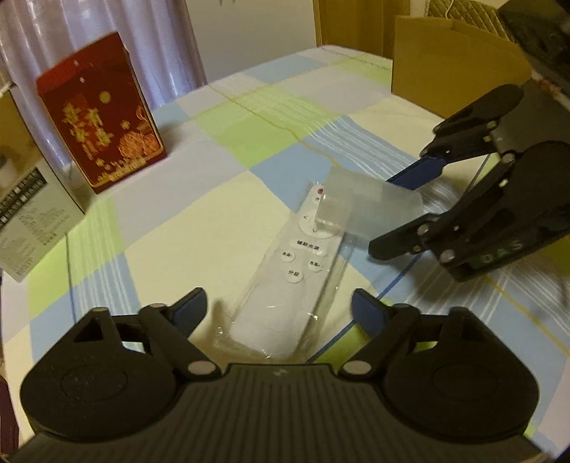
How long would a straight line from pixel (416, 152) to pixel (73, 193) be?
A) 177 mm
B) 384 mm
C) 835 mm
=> B
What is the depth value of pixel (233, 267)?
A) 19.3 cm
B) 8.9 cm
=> A
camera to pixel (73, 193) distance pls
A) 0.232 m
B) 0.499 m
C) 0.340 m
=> A
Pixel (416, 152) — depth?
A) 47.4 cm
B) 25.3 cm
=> B
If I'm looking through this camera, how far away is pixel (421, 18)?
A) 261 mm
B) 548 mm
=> A
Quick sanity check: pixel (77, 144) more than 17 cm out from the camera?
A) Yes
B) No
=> A
